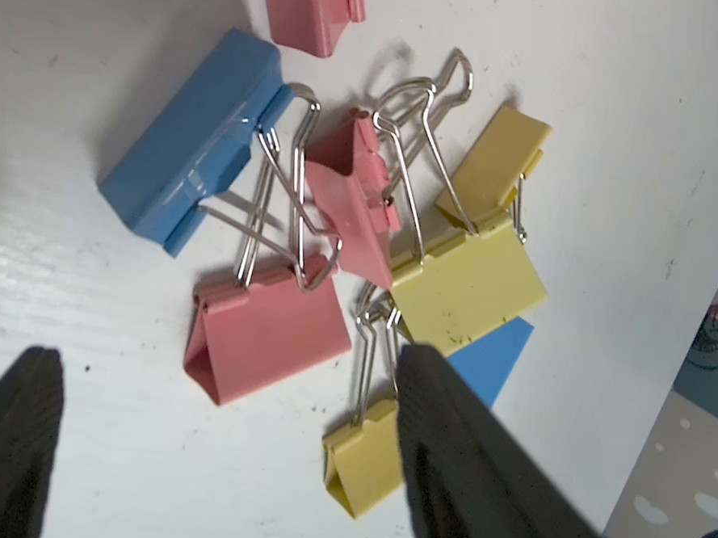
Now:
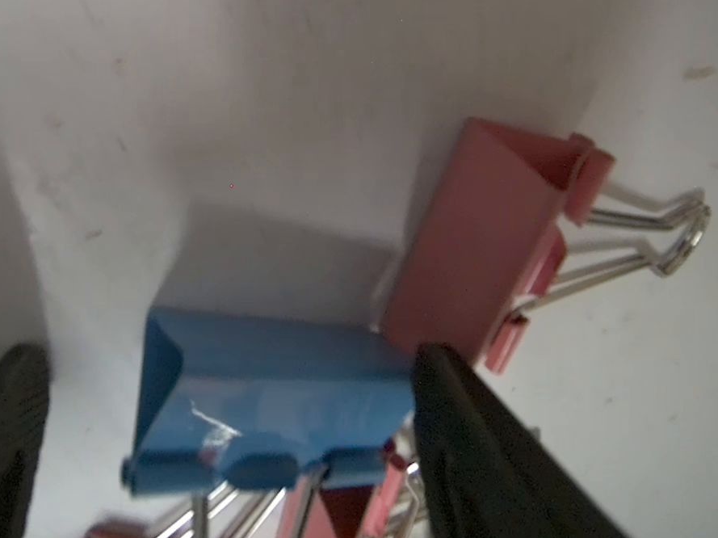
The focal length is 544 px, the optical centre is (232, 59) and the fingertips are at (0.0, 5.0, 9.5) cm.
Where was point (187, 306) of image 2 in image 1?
[155, 113]
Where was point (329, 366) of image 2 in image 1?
[235, 86]
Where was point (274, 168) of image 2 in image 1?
out of view
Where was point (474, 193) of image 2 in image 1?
out of view
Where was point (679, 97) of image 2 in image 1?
out of view
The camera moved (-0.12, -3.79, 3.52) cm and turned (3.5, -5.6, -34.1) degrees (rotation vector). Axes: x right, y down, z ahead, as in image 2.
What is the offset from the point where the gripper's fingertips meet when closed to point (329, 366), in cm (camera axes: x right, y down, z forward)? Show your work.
Match in image 1: (235, 86)
Lens distortion: small
With the camera's turn undone = (235, 86) rotated by (-3.5, 5.6, 34.1) degrees = (260, 130)
Parallax in y = 130 - 366 = -236 px
Pixels from centre = 130 - 59 = 71 px
Depth = (focal length · move down - pixels from centre · move ahead) / parallax = (544 · (-3.79) - 71 · 3.52) / (-236) = (-2061.76 - 249.92) / (-236) = -2311.68 / (-236) = 9.8 cm
Right of the camera ≈ 1.8 cm
Down from the camera ≈ 5.2 cm
Offset = (right, down, depth) - fingertips = (1.8, 5.2, 9.8) - (0.0, 5.0, 9.5) = (1.8, 0.2, 0.3) cm
Would the fingertips close on that exact spot? yes
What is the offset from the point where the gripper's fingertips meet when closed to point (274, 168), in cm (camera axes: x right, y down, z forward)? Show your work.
Match in image 1: out of view, so can't triangulate
Estimated depth ≈ 9.1 cm
Right of the camera = (x - centre x) · depth / focal length = (274 - 232) · 9.1 / 544 = 0.7 cm
Down from the camera = (y - centre y) · depth / focal length = (168 - 59) · 9.1 / 544 = 1.8 cm
Offset = (right, down, depth) - fingertips = (0.7, 1.8, 9.1) - (0.0, 5.0, 9.5) = (0.7, -3.2, -0.4) cm
Would the fingertips close on that exact spot? no
